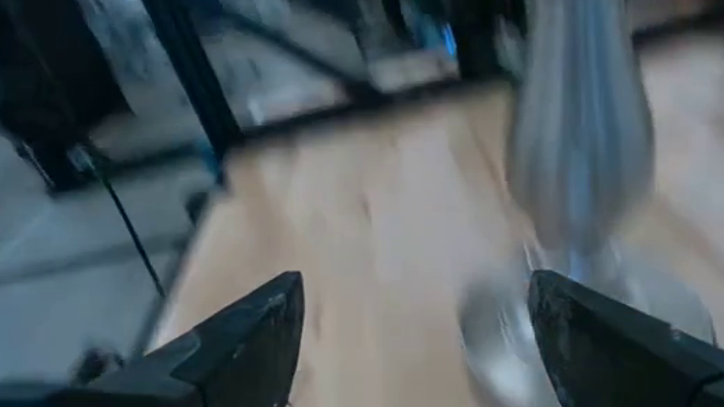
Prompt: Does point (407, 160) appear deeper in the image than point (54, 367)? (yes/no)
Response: No.

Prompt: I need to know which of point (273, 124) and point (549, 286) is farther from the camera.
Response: Point (273, 124).

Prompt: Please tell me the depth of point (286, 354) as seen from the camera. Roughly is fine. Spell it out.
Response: Ninety millimetres.

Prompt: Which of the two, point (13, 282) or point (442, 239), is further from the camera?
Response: Point (13, 282).

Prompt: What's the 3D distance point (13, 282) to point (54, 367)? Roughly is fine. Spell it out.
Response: Seven hundred seventy-two millimetres.

